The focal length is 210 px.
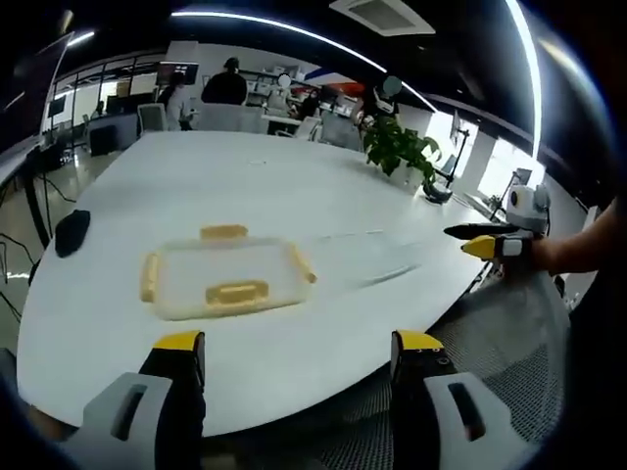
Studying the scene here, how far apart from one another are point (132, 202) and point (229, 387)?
35.6 centimetres

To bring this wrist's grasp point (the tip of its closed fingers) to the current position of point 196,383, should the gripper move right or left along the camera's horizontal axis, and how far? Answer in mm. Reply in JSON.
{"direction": "left", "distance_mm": 42}

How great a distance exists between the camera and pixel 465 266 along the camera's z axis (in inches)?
16.39

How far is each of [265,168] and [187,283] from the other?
441 mm

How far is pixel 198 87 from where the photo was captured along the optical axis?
10.507 ft

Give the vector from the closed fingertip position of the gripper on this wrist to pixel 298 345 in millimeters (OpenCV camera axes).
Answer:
(-6, 53, 55)

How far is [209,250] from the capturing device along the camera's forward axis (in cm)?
24.9

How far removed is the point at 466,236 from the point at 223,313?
1.207 ft

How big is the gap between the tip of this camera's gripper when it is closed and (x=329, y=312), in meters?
0.11

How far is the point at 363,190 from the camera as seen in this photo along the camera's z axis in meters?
0.64

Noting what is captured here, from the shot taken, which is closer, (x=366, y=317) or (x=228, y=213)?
(x=366, y=317)

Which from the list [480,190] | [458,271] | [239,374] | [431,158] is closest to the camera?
[239,374]

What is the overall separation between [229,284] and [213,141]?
788 mm

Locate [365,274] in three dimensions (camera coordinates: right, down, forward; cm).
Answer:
(8.6, 5.5, 29.3)

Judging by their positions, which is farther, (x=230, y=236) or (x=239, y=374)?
(x=230, y=236)

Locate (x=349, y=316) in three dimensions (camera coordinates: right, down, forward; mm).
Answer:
(48, 92, 223)

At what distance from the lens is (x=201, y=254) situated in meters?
0.24

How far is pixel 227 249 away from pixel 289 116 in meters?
4.93

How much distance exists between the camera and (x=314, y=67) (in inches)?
176.89

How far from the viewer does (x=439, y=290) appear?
309 mm

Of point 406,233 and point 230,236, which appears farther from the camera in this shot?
point 406,233

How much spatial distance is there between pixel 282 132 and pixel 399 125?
8.712ft

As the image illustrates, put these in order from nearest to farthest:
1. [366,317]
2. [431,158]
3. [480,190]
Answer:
[366,317] → [431,158] → [480,190]

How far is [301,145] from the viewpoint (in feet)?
3.43

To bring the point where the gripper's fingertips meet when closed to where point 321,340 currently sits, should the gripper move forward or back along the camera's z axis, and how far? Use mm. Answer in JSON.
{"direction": "forward", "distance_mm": 66}

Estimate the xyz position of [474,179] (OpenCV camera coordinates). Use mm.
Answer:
(4570, -1568, 4135)

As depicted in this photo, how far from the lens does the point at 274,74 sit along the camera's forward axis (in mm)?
4270
